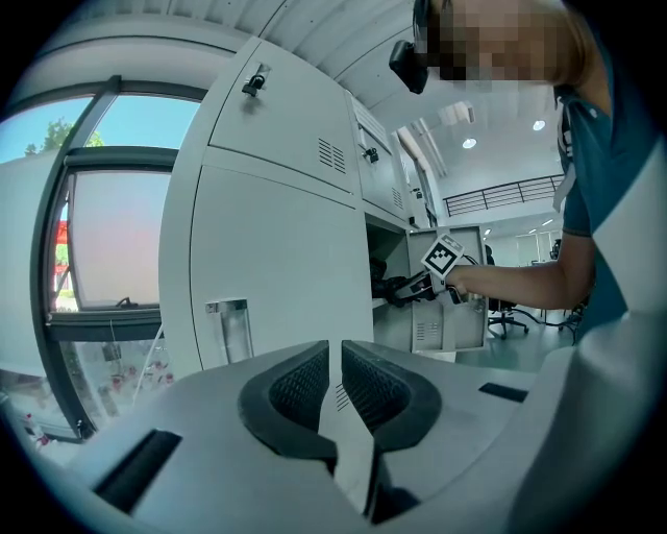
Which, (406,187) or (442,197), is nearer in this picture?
(406,187)

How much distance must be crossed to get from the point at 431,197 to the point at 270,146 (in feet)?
20.257

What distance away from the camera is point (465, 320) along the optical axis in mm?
426

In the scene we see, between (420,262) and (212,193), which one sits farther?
(420,262)

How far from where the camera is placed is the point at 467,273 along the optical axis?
0.301 meters

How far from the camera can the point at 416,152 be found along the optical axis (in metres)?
4.038

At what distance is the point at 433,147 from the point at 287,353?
6372 mm

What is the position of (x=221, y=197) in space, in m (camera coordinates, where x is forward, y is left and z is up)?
(0.142, 0.123, 0.074)

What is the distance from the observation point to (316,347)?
0.312 feet

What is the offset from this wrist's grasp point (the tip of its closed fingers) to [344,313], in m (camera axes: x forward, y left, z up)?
(0.148, -0.009, -0.027)

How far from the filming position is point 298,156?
0.711 feet

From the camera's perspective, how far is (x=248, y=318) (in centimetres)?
15.4

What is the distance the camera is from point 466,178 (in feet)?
13.587

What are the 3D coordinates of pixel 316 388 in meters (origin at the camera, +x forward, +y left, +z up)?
(0.086, 0.012, -0.079)

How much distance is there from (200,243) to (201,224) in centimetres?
1.9

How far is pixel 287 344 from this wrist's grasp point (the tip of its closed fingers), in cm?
10.9

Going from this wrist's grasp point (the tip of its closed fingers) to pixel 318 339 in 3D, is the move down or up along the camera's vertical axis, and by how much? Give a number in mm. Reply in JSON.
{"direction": "down", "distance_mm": 54}

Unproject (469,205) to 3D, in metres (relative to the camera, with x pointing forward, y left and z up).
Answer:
(4.313, -4.722, 2.086)

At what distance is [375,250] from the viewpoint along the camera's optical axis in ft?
1.987

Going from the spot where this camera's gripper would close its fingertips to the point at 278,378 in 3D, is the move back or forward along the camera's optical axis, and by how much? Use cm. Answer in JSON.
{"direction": "back", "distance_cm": 4.8}

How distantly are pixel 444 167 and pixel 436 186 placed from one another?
915 mm

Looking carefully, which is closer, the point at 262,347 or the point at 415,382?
the point at 415,382

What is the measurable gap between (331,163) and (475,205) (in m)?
6.502

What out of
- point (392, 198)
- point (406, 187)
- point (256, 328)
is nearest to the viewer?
point (256, 328)

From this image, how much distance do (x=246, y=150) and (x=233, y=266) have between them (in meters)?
0.149

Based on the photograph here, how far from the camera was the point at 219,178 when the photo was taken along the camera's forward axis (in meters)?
0.139

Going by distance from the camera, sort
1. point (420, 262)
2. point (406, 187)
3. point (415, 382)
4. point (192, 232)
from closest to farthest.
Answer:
point (415, 382)
point (192, 232)
point (420, 262)
point (406, 187)
